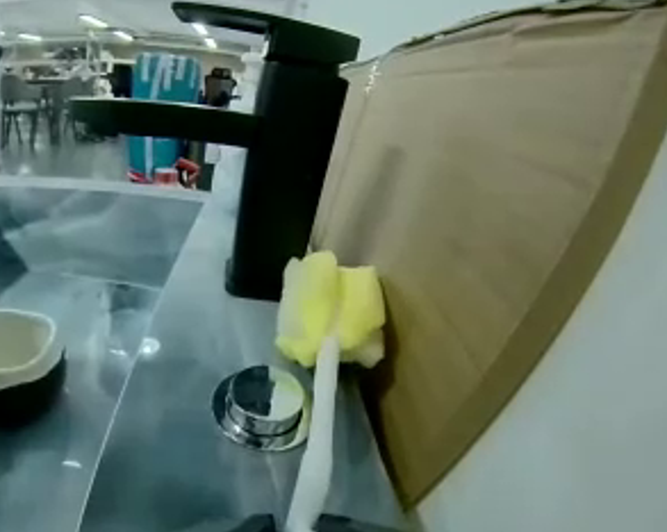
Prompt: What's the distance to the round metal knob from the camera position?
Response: about 139 millimetres

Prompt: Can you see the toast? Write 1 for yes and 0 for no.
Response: 0

